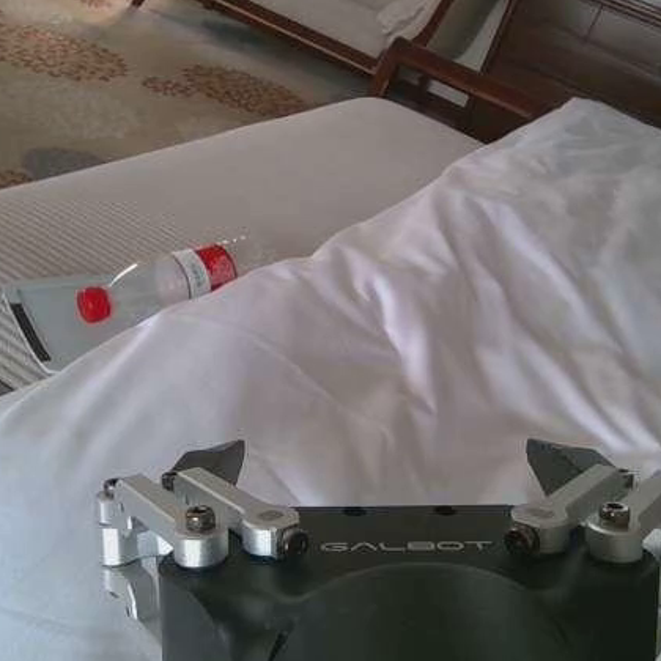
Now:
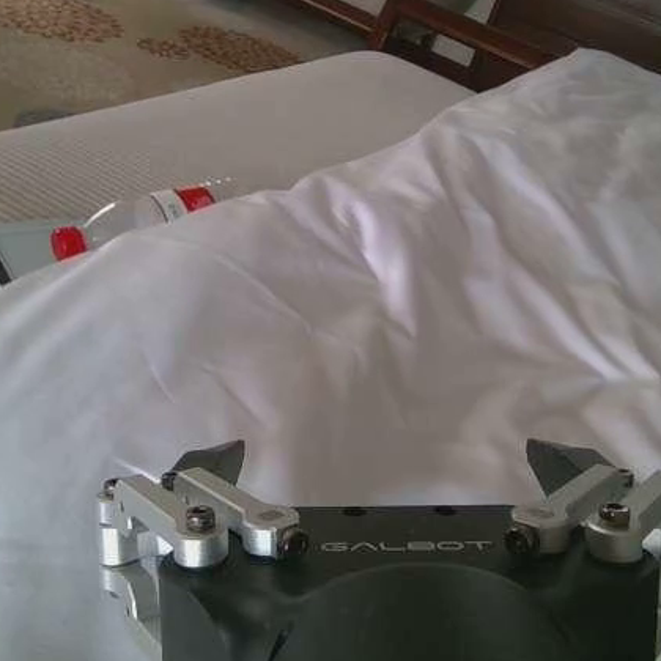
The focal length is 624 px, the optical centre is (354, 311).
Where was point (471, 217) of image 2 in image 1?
[481, 286]
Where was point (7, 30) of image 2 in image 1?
[15, 69]
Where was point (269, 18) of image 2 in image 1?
[270, 57]
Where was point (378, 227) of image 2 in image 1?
[397, 301]
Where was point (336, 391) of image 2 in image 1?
[367, 471]
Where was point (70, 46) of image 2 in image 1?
[76, 85]
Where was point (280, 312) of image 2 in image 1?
[313, 393]
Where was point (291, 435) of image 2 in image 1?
hidden
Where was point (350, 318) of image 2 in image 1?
[375, 396]
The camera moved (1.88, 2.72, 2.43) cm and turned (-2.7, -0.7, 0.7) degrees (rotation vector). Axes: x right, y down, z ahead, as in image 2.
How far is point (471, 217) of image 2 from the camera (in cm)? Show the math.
In image 1: (481, 286)
Lens distortion: small
Without the rotation = (481, 286) rotated by (2.7, 0.7, -0.7) degrees = (489, 255)
Disparity in y = 255 − 217 = 38 px
Pixels from centre = 255 − 311 = -56 px
Depth = (focal length × move down − pixels from centre × move ahead) ÷ disparity = (624 × 2.72 − (-56) × 2.43) ÷ 38 = (1697.28 − (-136.08)) ÷ 38 = 1833.36 ÷ 38 = 48.2 cm
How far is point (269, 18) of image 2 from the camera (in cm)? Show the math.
In image 1: (270, 57)
Lens distortion: small
Without the rotation = (270, 57) rotated by (2.7, 0.7, -0.7) degrees = (273, 24)
Disparity in y = 24 − 18 = 6 px, too small to triangulate
Depth by eye ≈ 323.2 cm
